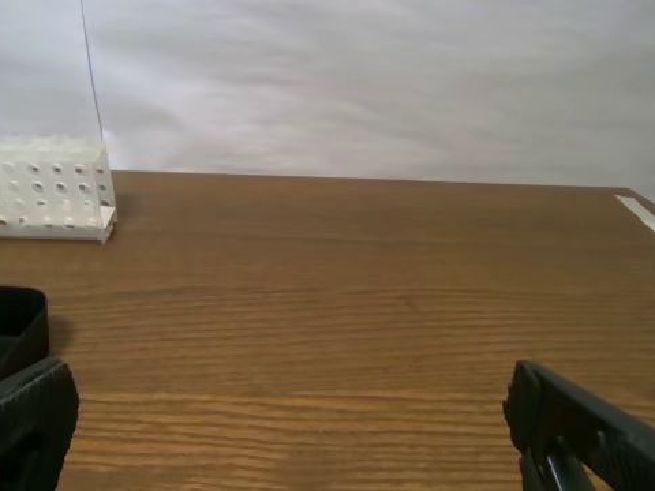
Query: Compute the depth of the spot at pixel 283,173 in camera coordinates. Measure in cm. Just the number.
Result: 63.6
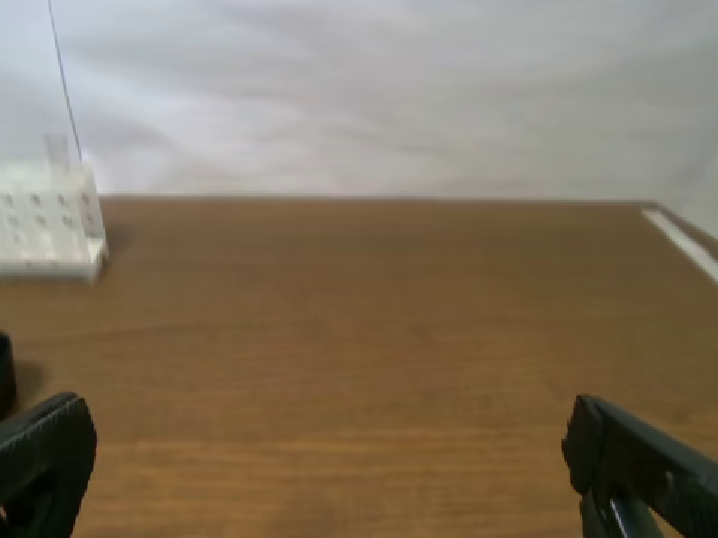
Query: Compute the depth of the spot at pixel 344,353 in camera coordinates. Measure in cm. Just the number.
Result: 38.0
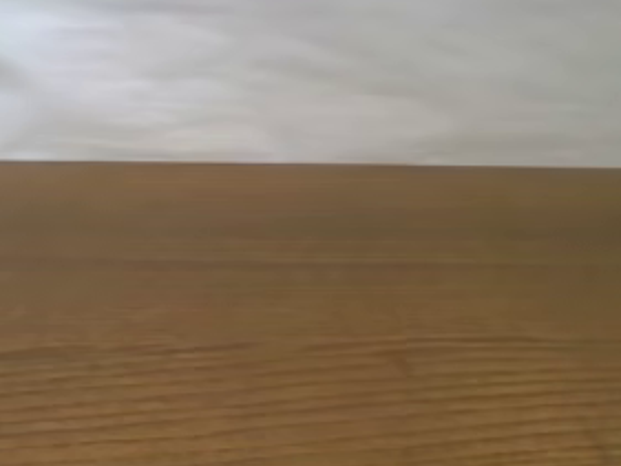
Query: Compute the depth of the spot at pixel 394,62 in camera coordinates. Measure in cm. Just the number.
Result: 62.6
